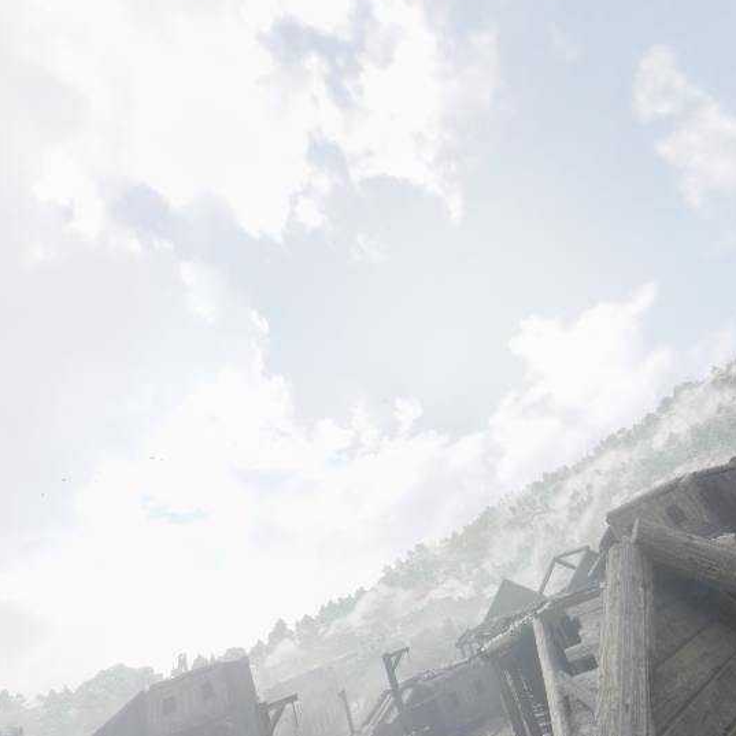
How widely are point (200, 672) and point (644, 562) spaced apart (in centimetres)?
3535

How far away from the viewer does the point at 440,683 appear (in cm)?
3020

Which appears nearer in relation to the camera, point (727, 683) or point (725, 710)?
point (725, 710)

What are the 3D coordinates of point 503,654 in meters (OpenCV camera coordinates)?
(5.16, 10.90, 15.53)

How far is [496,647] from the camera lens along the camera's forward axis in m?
14.8

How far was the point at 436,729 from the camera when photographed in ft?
97.0

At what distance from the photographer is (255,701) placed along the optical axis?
31.7 meters

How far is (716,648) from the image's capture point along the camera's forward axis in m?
4.38

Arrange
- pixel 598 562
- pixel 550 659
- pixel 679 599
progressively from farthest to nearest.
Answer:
pixel 598 562, pixel 550 659, pixel 679 599

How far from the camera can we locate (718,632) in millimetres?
4598

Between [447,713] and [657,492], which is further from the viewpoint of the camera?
[447,713]

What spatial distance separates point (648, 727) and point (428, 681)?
119ft

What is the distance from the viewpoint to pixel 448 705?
29.4 metres

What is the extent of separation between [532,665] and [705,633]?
1695cm

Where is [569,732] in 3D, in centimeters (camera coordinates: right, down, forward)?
(495, 898, 985)

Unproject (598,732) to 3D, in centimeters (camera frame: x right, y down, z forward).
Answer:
(177, 280, 306)

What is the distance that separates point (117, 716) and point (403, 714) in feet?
69.7

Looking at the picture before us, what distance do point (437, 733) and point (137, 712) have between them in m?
23.9

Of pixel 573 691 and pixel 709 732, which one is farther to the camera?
pixel 573 691

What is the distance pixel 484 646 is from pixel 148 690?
25042 millimetres

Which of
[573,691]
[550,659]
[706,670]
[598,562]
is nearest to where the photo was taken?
[706,670]

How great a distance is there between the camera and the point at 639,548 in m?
4.42

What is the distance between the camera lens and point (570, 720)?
1020 centimetres
